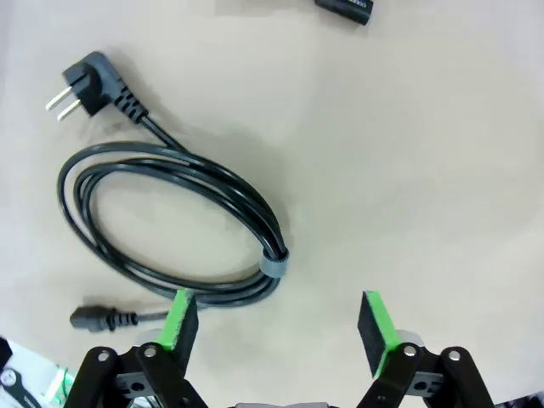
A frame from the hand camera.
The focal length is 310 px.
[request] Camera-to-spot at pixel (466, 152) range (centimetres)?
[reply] It's about 16.9 centimetres away.
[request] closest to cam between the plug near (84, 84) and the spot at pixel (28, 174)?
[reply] The nearer one is the plug near (84, 84).
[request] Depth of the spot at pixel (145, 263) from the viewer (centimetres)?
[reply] Looks like 21.4 centimetres.
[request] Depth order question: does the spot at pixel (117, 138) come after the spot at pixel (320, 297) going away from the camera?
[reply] no
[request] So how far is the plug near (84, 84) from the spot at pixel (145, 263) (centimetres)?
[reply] It comes to 13.4 centimetres.
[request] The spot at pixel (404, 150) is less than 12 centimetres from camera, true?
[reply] no
